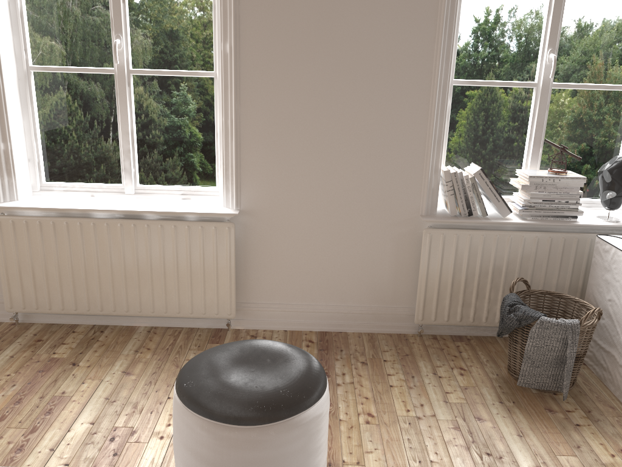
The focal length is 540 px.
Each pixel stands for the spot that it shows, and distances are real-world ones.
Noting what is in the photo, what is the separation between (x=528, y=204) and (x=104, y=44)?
7.56 ft

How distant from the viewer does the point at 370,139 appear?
105 inches

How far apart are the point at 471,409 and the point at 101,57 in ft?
8.03

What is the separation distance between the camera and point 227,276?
9.15 feet

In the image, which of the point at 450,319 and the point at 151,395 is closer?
the point at 151,395

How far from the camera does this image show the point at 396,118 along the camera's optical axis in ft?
8.64

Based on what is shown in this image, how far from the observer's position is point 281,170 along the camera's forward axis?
2708 mm

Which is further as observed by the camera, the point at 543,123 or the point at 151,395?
the point at 543,123

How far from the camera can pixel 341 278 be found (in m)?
2.88

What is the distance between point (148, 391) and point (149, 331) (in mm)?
583

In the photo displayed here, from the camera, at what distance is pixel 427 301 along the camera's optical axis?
9.29ft

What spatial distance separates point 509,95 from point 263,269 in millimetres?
1573

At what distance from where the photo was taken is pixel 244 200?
2753mm

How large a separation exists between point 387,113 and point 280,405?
1.58 meters

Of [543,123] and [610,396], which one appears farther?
[543,123]

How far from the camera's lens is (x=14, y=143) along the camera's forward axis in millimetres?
2733

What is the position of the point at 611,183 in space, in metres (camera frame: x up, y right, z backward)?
(0.25, 1.50, -2.69)

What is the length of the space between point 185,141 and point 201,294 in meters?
0.82

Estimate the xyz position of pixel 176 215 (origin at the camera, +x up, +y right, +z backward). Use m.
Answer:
(0.09, -0.68, -2.73)

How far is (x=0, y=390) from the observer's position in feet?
7.61

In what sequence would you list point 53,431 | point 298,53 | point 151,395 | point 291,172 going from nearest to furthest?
1. point 53,431
2. point 151,395
3. point 298,53
4. point 291,172

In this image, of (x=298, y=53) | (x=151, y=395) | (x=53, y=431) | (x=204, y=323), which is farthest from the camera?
(x=204, y=323)

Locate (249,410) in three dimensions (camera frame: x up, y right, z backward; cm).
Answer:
(-51, -18, -156)
